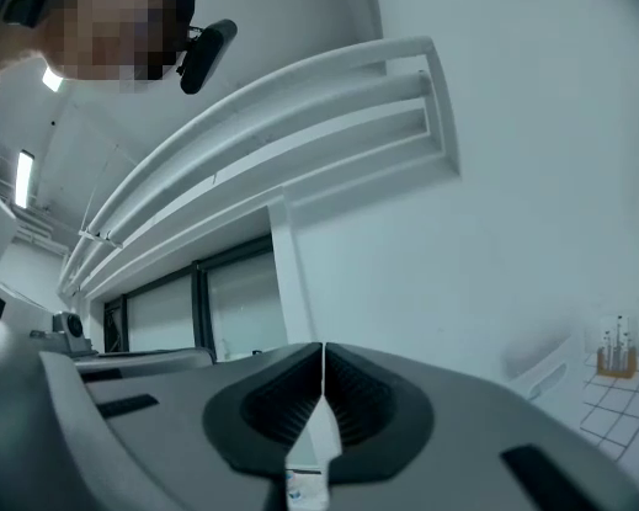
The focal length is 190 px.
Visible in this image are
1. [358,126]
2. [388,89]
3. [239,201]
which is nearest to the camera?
[388,89]

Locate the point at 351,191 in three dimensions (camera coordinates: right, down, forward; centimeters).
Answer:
(16.7, -33.6, 93.4)

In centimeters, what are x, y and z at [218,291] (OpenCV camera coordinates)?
(-69.4, 24.7, 118.4)

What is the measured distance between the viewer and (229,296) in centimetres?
114.5

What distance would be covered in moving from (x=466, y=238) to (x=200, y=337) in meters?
1.615

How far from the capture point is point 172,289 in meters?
1.333

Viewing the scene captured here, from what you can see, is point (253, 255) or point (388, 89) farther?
point (253, 255)

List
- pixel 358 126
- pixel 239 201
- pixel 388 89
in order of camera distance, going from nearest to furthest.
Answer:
pixel 388 89, pixel 358 126, pixel 239 201

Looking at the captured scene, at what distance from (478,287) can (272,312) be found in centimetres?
103.0

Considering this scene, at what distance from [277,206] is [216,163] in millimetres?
409

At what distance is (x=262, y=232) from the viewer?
117.7cm

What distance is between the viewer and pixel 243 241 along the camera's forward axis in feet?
4.012

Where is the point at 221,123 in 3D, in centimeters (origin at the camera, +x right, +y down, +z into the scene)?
(-44.7, -59.2, 67.7)

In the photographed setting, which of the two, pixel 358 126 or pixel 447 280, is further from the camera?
pixel 358 126

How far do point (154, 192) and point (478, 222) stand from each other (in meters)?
1.762

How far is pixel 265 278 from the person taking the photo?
1092 mm

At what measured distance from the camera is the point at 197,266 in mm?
1246

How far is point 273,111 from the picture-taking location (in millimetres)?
742

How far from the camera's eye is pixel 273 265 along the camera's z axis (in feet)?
3.595

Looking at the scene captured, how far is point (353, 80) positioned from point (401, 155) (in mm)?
472

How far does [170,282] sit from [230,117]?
1.424 meters

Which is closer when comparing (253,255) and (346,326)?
(346,326)

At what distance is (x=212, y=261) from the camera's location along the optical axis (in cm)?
122.4
